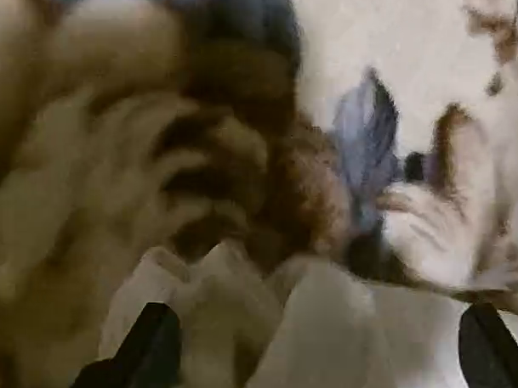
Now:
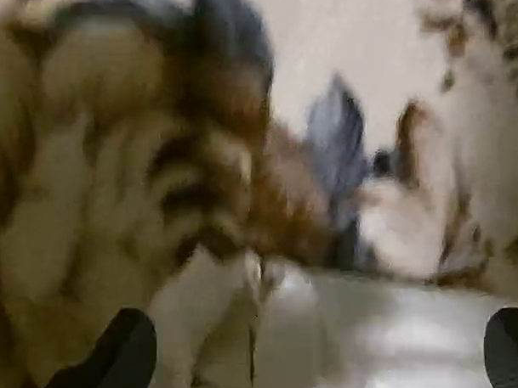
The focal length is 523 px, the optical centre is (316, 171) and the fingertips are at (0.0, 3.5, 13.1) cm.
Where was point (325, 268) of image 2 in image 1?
[341, 271]
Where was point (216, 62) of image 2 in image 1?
[237, 45]
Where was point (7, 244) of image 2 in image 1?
out of view
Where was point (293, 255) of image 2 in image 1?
[308, 254]
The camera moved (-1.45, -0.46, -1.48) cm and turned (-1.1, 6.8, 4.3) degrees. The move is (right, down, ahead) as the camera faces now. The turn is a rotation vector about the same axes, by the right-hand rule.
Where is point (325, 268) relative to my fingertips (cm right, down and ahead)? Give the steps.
In image 1: (341, 271)
Lens distortion: small
With the camera's turn undone = (341, 271) rotated by (1.1, -6.8, -4.3) degrees = (286, 261)
Parallax in x = 286 - 325 = -39 px
Pixels from centre = 286 - 316 = -30 px
Depth = (focal length * move right - pixels from centre * move ahead) / parallax = (523 * (-1.45) - (-30) * (-1.48)) / (-39) = (-758.35 - 44.4) / (-39) = -802.75 / (-39) = 20.6 cm
Right of the camera = (x - centre x) * depth / focal length = (325 - 316) * 20.6 / 523 = 0.4 cm
Down from the camera = (y - centre y) * depth / focal length = (268 - 171) * 20.6 / 523 = 3.8 cm
Offset = (right, down, depth) - fingertips = (0.4, 3.8, 20.6) - (0.0, 3.5, 13.1) = (0.4, 0.3, 7.5) cm
Between the fingers? no
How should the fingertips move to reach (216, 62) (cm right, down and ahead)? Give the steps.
In image 1: (237, 45)
Lens distortion: small
With the camera's turn undone = (237, 45) rotated by (1.1, -6.8, -4.3) degrees = (162, 40)
Parallax in x = 162 - 216 = -54 px
Pixels from centre = 162 - 316 = -154 px
Depth = (focal length * move right - pixels from centre * move ahead) / parallax = (523 * (-1.45) - (-154) * (-1.48)) / (-54) = (-758.35 - 227.92) / (-54) = -986.27 / (-54) = 18.3 cm
Right of the camera = (x - centre x) * depth / focal length = (216 - 316) * 18.3 / 523 = -3.5 cm
Down from the camera = (y - centre y) * depth / focal length = (62 - 171) * 18.3 / 523 = -3.8 cm
Offset = (right, down, depth) - fingertips = (-3.5, -3.8, 18.3) - (0.0, 3.5, 13.1) = (-3.5, -7.3, 5.2) cm
Between the fingers? no
